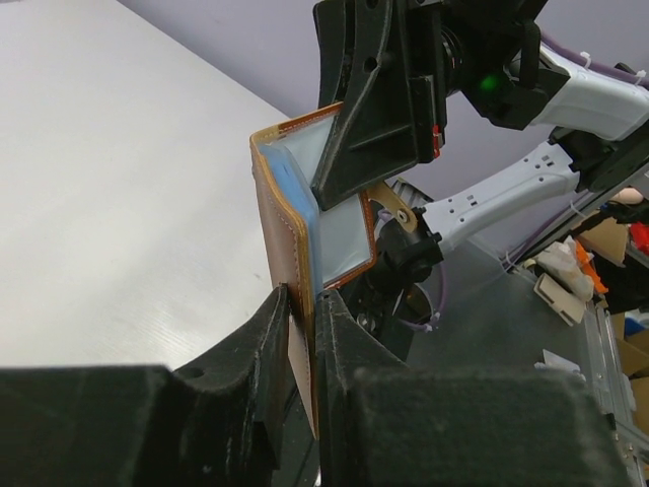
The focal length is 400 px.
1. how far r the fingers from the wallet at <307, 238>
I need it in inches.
Approx. 1.1 in
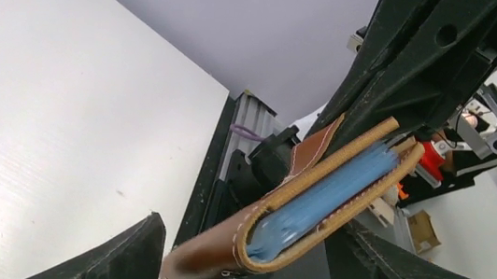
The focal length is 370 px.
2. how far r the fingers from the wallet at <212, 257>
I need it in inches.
Approx. 1.1 in
